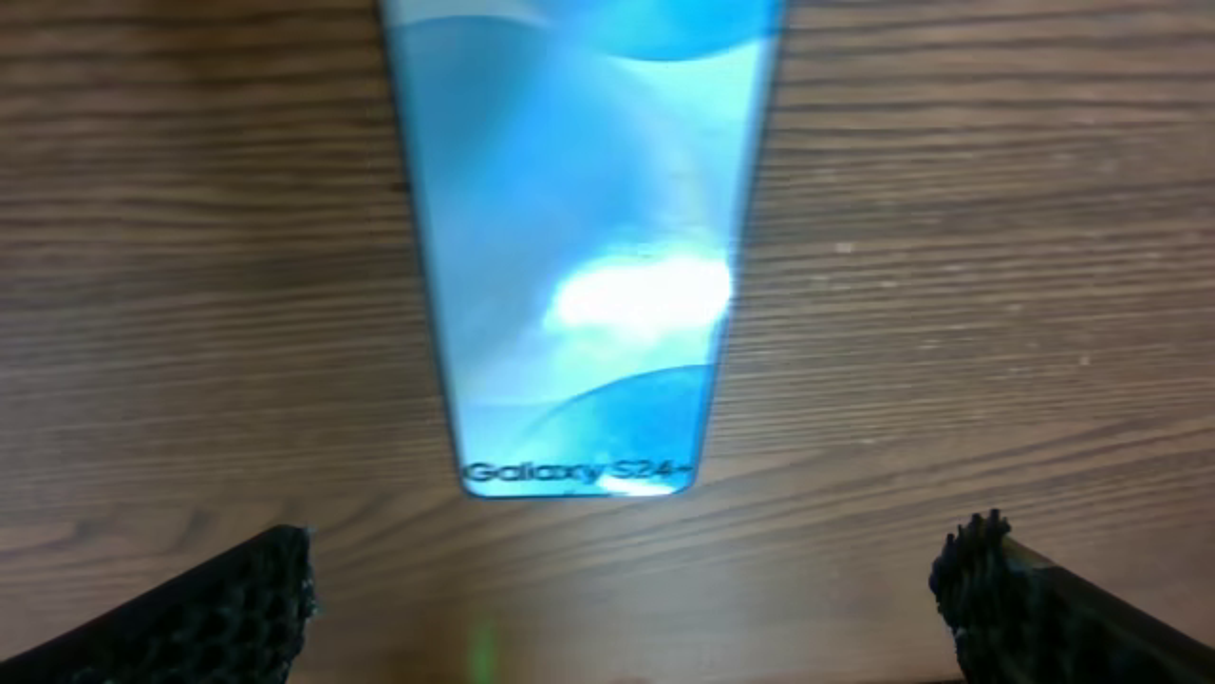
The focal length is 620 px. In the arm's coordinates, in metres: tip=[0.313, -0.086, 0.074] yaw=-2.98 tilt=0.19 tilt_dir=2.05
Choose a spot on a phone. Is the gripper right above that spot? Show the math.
Phone: pixel (578, 247)
Where the gripper would land: (589, 302)
Error right in the picture ≈ -0.003 m
Error up in the picture ≈ 0.016 m
Picture right, in the arm's axes = (cos(yaw), sin(yaw)) = (cos(-2.98), sin(-2.98)) = (-0.987, -0.161)
Picture up, in the arm's axes = (-sin(yaw), cos(yaw)) = (0.161, -0.987)
Move = error right × picture right + error up × picture up = -0.003 × (-0.987, -0.161) + 0.016 × (0.161, -0.987) = (0.006, -0.015) m
New position = tip + move = (0.313, -0.086) + (0.006, -0.015) = (0.319, -0.101) m
Length of the move = √(0.006² + (-0.015)²) = 0.016 m
Lined up (within 0.02 m)? 0.016 < 0.02, so yes
